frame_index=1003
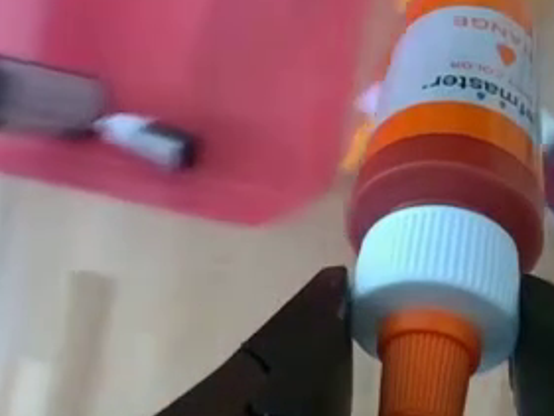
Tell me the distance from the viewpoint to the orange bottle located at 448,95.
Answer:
The camera is 10.8 cm from the orange bottle located at 448,95.
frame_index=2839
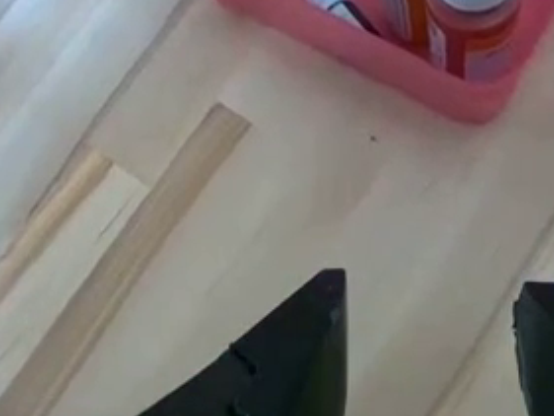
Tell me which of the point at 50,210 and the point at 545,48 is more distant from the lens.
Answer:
The point at 50,210 is further away.
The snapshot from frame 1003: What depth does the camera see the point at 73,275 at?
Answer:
It's about 34.5 cm away.
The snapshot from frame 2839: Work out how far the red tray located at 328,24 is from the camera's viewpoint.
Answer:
25.4 cm or so.
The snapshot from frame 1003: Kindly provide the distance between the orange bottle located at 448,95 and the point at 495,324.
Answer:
Roughly 4.2 cm.
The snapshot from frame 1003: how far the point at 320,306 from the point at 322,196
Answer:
I get 20.9 cm.
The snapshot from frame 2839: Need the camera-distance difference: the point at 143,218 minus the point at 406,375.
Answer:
Around 4.8 cm deeper.
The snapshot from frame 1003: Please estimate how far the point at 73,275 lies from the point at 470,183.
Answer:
About 28.4 cm apart.
